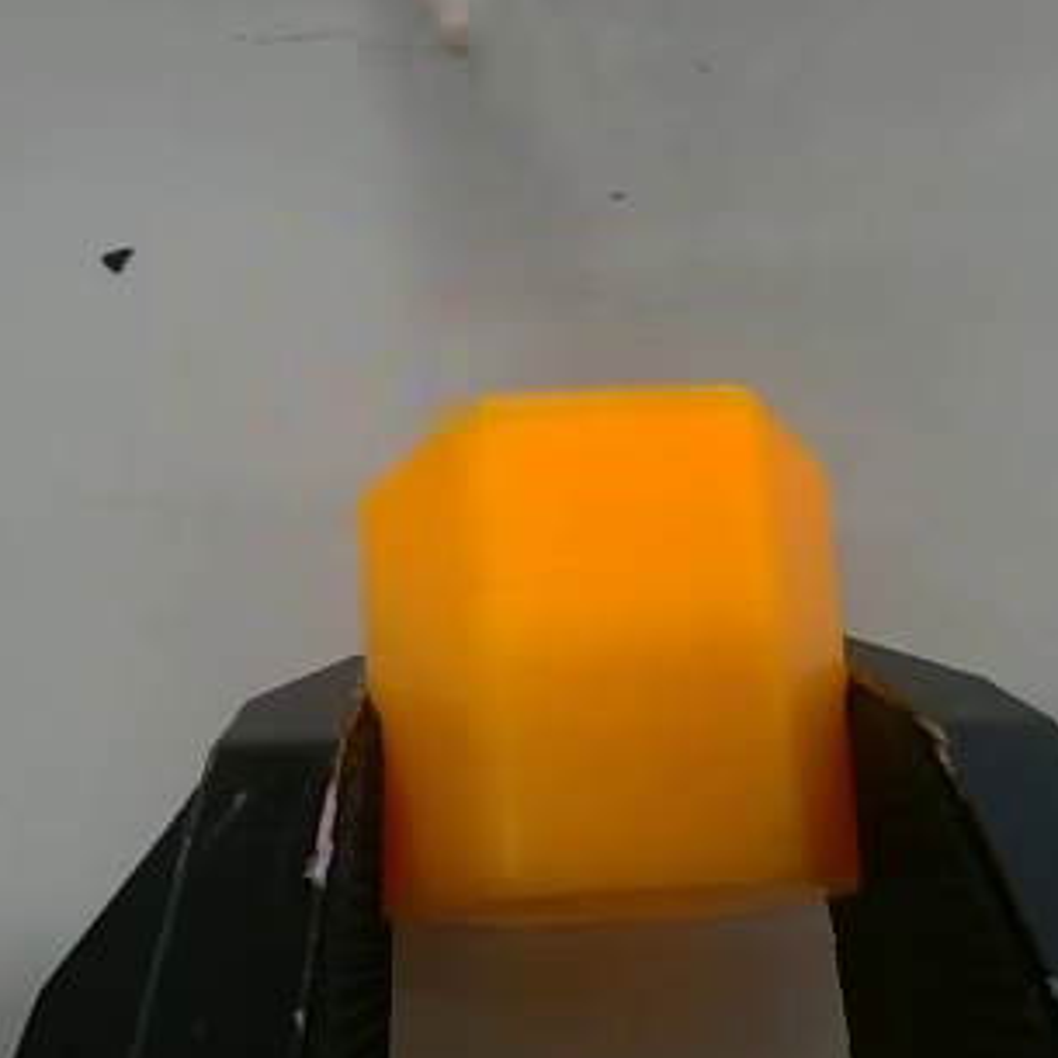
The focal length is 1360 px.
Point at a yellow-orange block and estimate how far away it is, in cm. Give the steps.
Location: (601, 567)
Edges: (590, 392), (620, 915)
Size in the image = sqrt((620 - 590)^2 + (915 - 392)^2) = 524 px
Real size ≈ 3.1 cm
Distance from the camera = focal length * real size / size in the image = 1360 * 3.1 / 524 = 8.0 cm
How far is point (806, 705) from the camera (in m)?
0.079
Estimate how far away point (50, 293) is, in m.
0.112
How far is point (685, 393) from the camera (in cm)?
8.4
